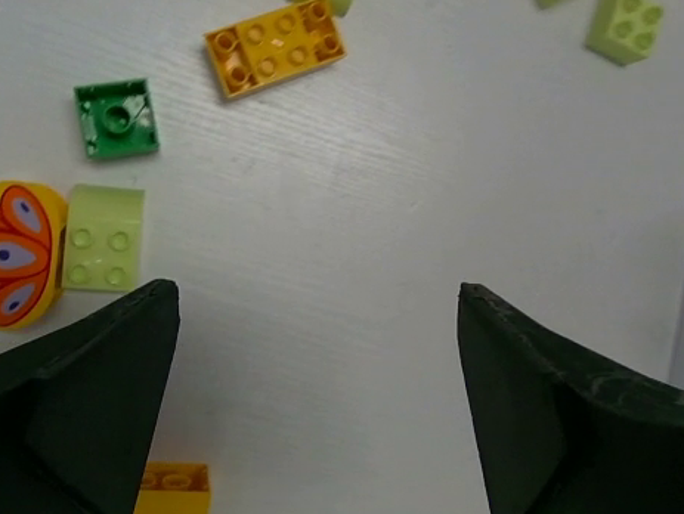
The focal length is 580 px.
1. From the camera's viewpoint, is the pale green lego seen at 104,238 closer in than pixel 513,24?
Yes
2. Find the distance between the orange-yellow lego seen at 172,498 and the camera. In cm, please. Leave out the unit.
26.8
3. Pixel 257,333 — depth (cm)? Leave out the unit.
30.4
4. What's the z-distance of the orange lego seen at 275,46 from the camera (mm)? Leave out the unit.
274
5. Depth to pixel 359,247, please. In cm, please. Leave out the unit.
31.5
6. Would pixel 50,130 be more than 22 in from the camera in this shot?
No
